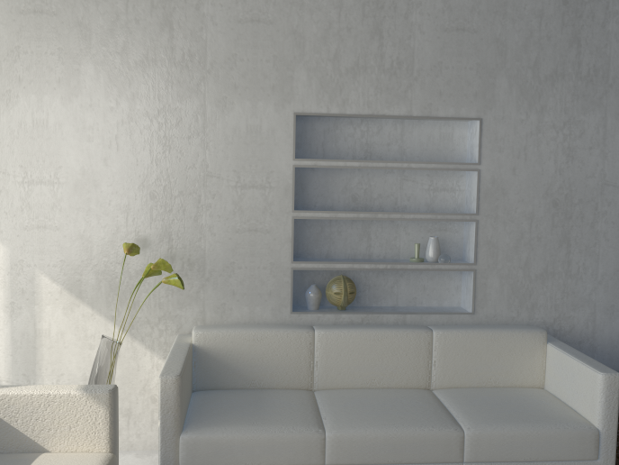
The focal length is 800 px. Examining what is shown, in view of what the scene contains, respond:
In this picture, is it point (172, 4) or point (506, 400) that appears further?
point (172, 4)

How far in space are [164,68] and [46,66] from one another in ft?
1.77

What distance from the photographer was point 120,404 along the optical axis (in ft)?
12.9

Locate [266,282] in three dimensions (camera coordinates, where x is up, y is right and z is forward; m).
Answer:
(-0.25, -0.21, 3.94)

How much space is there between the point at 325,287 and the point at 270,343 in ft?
1.89

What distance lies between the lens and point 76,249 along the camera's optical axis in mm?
3857

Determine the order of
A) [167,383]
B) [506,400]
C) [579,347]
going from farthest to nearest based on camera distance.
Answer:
[579,347]
[506,400]
[167,383]

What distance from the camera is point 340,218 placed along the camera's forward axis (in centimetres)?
394

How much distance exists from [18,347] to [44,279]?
1.15ft

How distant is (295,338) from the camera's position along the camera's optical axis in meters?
3.73

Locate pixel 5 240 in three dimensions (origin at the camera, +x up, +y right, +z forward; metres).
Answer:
(-0.04, -1.44, 3.83)

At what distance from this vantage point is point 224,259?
3.91 meters

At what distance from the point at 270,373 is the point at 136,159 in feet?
3.93

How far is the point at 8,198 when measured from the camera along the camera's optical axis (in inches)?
150

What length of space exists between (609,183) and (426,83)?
107cm

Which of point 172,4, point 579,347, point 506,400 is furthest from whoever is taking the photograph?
point 579,347

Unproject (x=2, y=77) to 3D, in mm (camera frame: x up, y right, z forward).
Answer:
(715, -1424, 3771)

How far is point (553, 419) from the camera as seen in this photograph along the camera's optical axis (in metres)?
3.30

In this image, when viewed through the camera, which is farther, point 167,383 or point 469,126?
point 469,126

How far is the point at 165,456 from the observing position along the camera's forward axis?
312 cm

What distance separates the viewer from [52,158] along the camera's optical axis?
150 inches

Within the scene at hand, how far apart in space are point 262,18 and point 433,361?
6.00ft

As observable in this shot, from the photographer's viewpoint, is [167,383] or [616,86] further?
[616,86]
